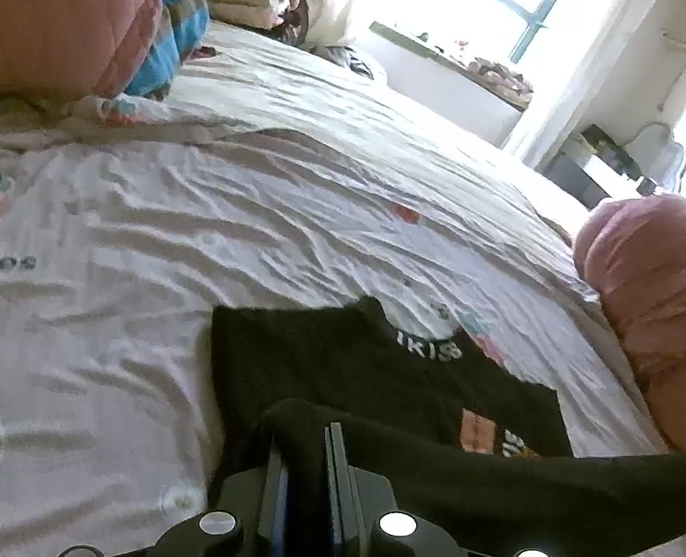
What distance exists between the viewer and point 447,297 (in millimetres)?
573

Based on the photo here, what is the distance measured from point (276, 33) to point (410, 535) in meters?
1.907

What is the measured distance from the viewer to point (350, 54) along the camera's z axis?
7.468 feet

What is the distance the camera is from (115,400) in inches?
10.16

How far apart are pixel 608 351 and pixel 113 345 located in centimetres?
77.6

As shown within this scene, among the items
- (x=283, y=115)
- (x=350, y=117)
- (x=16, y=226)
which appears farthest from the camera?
(x=350, y=117)

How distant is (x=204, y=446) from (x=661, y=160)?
3.527 m

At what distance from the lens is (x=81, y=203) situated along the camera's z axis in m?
0.374

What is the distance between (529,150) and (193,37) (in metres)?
2.642

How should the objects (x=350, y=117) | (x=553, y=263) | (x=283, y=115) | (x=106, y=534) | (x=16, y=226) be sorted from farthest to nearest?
(x=350, y=117) → (x=553, y=263) → (x=283, y=115) → (x=16, y=226) → (x=106, y=534)

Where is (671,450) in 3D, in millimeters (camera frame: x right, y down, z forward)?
(572, 266, 559)

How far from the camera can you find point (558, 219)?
4.305 feet

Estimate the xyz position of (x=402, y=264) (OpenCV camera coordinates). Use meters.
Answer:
(0.079, -0.020, 0.580)

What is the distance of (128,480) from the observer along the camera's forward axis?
0.724ft

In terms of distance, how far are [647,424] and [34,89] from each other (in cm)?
102.4

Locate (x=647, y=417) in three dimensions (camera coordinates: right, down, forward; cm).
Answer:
(53.0, 21.5, 59.9)

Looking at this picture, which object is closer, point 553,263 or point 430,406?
point 430,406

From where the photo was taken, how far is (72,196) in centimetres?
37.5

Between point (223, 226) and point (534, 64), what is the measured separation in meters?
3.465

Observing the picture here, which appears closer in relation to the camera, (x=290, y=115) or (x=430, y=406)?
(x=430, y=406)

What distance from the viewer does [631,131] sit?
9.119 feet

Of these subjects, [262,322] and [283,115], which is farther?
[283,115]

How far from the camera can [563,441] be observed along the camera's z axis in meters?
0.433
